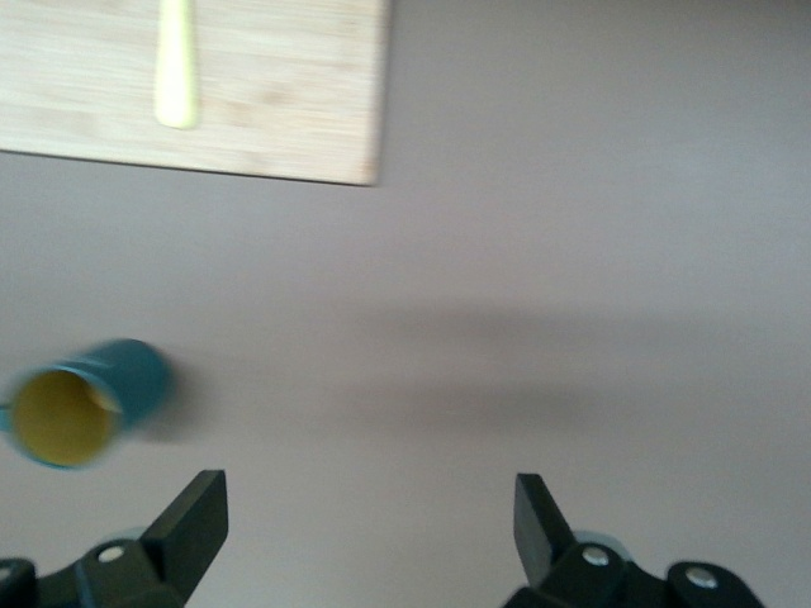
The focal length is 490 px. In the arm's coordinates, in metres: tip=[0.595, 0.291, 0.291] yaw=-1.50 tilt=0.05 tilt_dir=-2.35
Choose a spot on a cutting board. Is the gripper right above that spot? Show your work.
Cutting board: pixel (288, 69)
Going straight down, the gripper lands at: (384, 325)
Gap right in the image ≈ -0.073 m
Gap up in the image ≈ 0.215 m
Image right, in the arm's axes = (cos(yaw), sin(yaw)) = (cos(-1.50), sin(-1.50)) = (0.071, -0.997)
Image up, in the arm's axes = (-sin(yaw), cos(yaw)) = (0.997, 0.071)
Move = gap right × image right + gap up × image up = -0.073 × (0.071, -0.997) + 0.215 × (0.997, 0.071) = (0.209, 0.088) m
Target = tip + move = (0.595, 0.291) + (0.209, 0.088) = (0.804, 0.379) m
Length of the move = √(0.209² + 0.088²) = 0.227 m
Lined up (within 0.02 m)? 0.227 ≥ 0.02, so no
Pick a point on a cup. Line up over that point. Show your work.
Cup: pixel (71, 405)
Going straight down, the gripper lands at: (384, 325)
Gap right in the image ≈ -0.259 m
Gap up in the image ≈ -0.055 m
Image right, in the arm's axes = (cos(yaw), sin(yaw)) = (cos(-1.50), sin(-1.50)) = (0.071, -0.997)
Image up, in the arm's axes = (-sin(yaw), cos(yaw)) = (0.997, 0.071)
Move = gap right × image right + gap up × image up = -0.259 × (0.071, -0.997) + (-0.055) × (0.997, 0.071) = (-0.073, 0.254) m
Target = tip + move = (0.595, 0.291) + (-0.073, 0.254) = (0.522, 0.545) m
Length of the move = √((-0.073)² + 0.254²) = 0.264 m
Already lined up (within 0.02 m)? 0.264 ≥ 0.02, so no
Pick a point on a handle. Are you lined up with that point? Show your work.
Handle: pixel (175, 79)
Going straight down, the gripper lands at: (384, 325)
Gap right in the image ≈ -0.162 m
Gap up in the image ≈ 0.206 m
Image right, in the arm's axes = (cos(yaw), sin(yaw)) = (cos(-1.50), sin(-1.50)) = (0.071, -0.997)
Image up, in the arm's axes = (-sin(yaw), cos(yaw)) = (0.997, 0.071)
Move = gap right × image right + gap up × image up = -0.162 × (0.071, -0.997) + 0.206 × (0.997, 0.071) = (0.194, 0.176) m
Target = tip + move = (0.595, 0.291) + (0.194, 0.176) = (0.789, 0.467) m
Length of the move = √(0.194² + 0.176²) = 0.262 m
Lined up (within 0.02 m)? 0.262 ≥ 0.02, so no
